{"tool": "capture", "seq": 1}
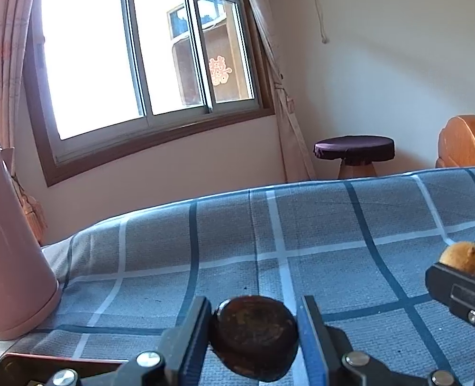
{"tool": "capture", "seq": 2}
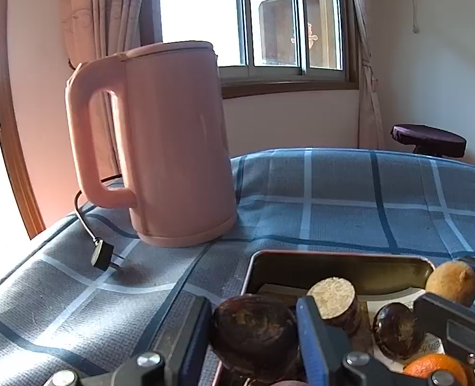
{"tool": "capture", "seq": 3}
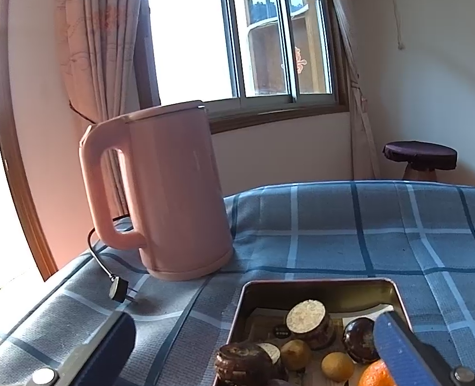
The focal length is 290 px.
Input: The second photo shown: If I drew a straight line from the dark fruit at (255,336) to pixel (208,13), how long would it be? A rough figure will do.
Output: About 57 inches, straight-line.
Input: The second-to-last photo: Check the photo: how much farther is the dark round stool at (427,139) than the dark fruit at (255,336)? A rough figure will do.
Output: Just about 62 inches.
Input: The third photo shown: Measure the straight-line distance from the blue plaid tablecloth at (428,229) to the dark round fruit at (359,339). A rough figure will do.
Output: Looks like 11 inches.
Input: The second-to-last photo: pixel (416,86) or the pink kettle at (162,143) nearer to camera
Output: It looks like the pink kettle at (162,143) is nearer.
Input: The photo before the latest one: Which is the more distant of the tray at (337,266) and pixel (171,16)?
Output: Pixel (171,16), it's more distant.
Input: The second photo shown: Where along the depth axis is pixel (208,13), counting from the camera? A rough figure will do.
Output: I'd say 47 inches.
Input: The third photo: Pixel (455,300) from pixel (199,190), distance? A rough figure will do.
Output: The distance is about 13 inches.
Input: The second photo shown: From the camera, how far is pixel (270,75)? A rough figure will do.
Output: It's about 61 inches away.
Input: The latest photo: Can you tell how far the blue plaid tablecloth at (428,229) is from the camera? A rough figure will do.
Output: Close to 15 inches.
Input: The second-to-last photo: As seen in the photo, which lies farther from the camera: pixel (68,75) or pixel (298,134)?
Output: Pixel (298,134) is further away.
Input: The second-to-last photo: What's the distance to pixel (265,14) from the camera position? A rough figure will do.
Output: That's 58 inches.
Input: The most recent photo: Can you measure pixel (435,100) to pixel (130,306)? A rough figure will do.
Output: Around 105 inches, point to point.
